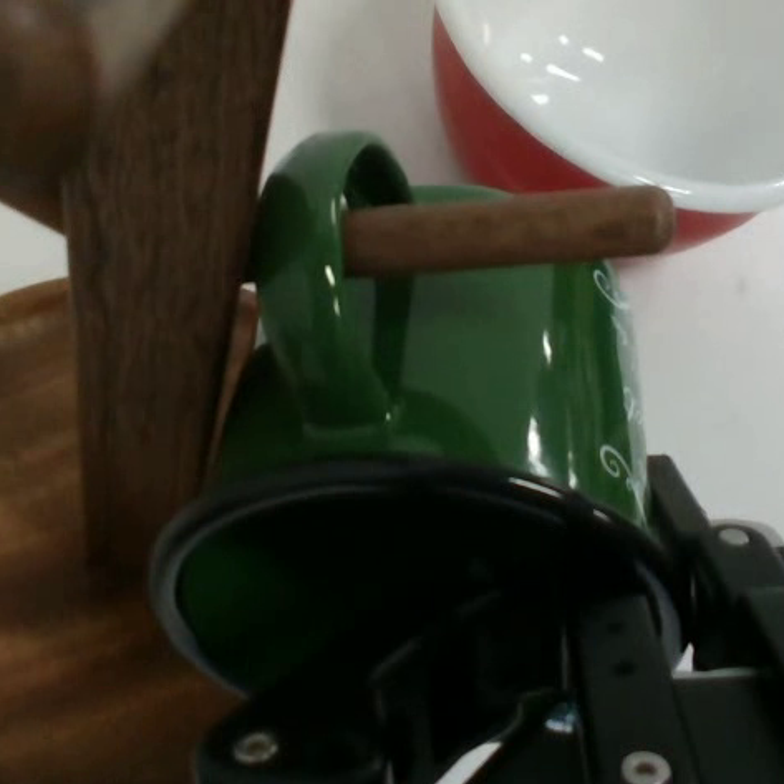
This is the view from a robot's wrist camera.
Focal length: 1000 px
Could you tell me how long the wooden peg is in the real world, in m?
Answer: 0.049 m.
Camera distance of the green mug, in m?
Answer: 0.152 m.
